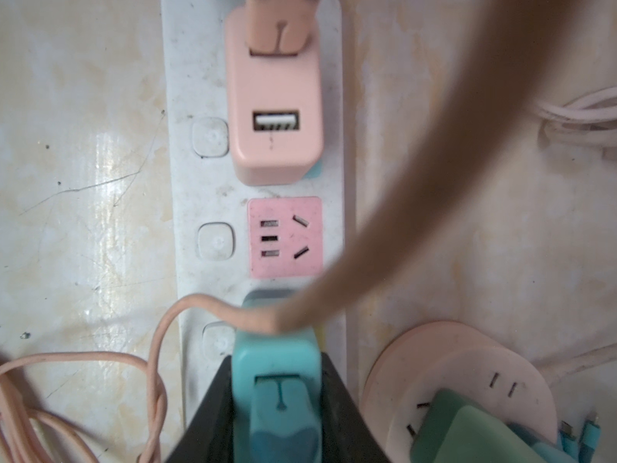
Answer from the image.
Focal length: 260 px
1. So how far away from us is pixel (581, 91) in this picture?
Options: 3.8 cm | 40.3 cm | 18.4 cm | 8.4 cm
18.4 cm
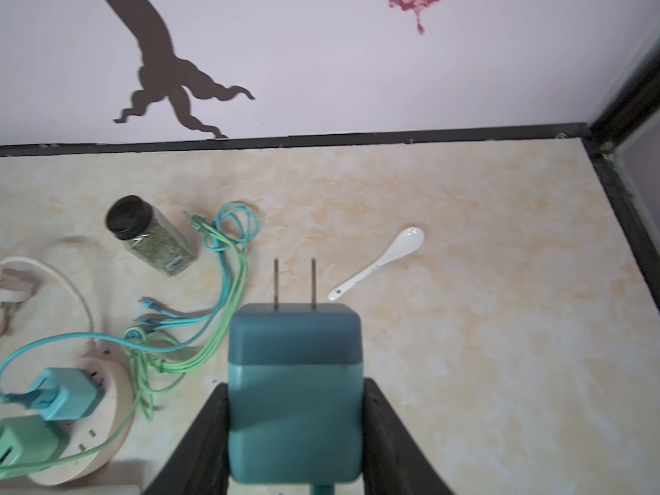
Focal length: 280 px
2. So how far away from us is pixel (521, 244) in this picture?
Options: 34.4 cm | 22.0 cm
34.4 cm
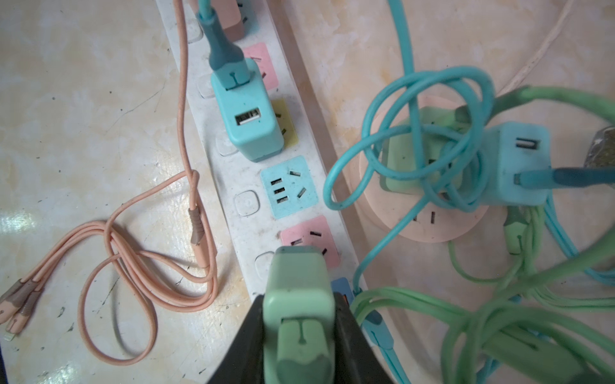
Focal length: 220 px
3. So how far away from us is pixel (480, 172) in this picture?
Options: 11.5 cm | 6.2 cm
11.5 cm
